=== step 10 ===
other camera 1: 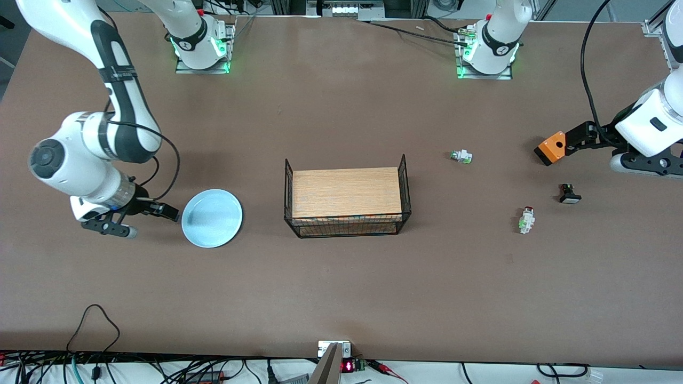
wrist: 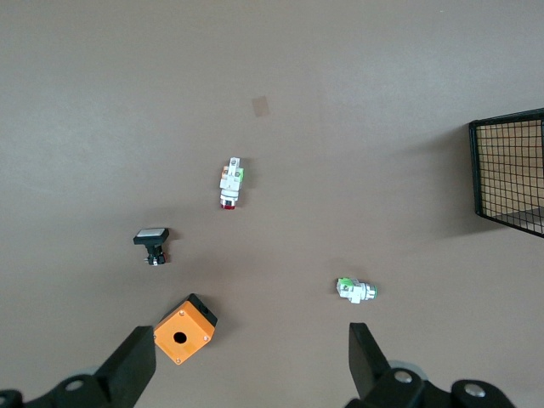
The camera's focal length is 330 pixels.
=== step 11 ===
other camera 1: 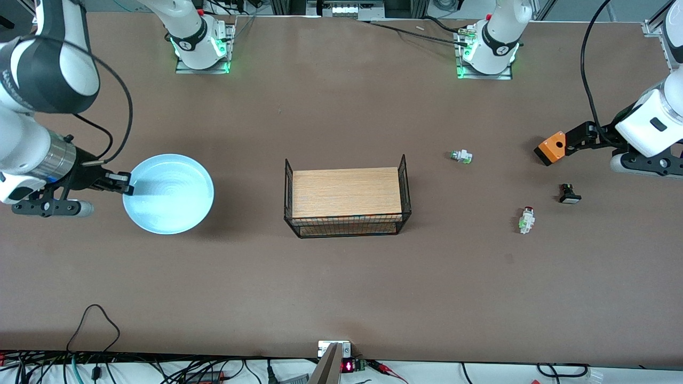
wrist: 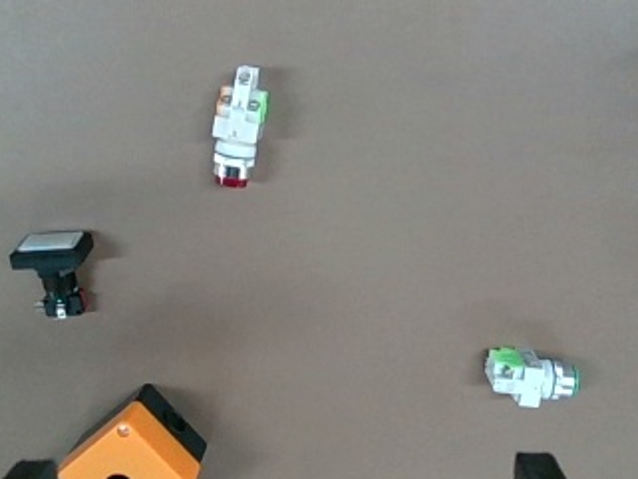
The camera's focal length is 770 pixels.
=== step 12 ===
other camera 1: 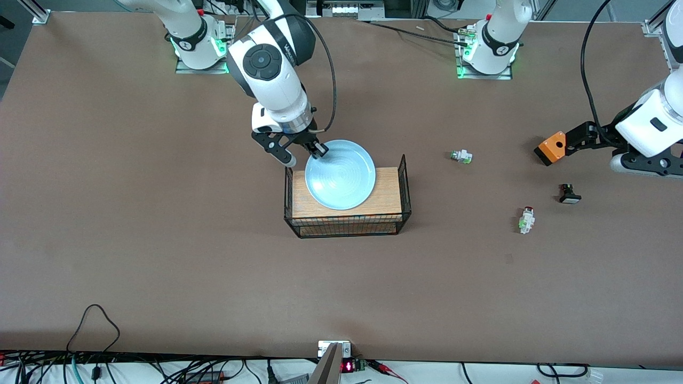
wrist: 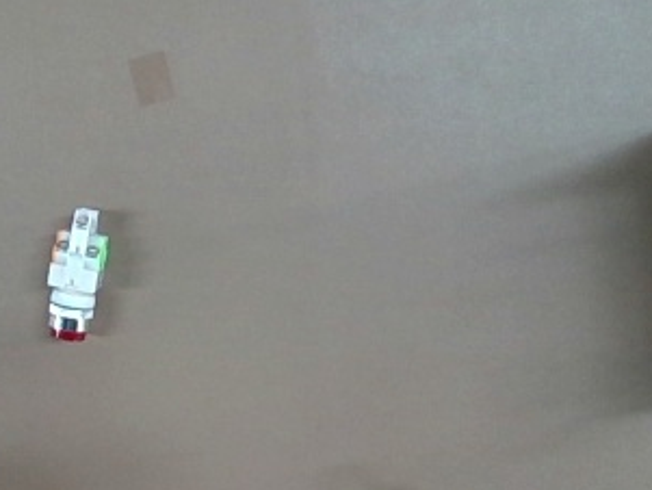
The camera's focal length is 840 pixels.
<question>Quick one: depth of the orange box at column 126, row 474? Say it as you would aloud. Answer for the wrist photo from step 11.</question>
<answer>Twenty-one inches</answer>
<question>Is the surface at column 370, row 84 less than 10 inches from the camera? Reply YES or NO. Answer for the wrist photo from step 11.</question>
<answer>NO</answer>
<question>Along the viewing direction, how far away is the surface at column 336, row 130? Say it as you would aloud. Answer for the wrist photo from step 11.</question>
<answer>Twenty-one inches</answer>
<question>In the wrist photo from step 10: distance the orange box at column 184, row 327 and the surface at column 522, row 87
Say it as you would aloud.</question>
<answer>Twenty-six inches</answer>
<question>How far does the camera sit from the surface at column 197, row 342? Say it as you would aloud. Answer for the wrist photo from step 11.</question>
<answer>Twenty-three inches</answer>
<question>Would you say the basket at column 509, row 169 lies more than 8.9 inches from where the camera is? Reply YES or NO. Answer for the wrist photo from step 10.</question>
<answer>YES</answer>
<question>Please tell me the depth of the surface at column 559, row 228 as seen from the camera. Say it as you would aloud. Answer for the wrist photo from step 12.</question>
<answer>Twenty-three inches</answer>
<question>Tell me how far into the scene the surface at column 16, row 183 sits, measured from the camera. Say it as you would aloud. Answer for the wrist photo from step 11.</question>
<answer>Twenty-two inches</answer>
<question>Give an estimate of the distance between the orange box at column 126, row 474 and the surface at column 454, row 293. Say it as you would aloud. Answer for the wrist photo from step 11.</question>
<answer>Ten inches</answer>
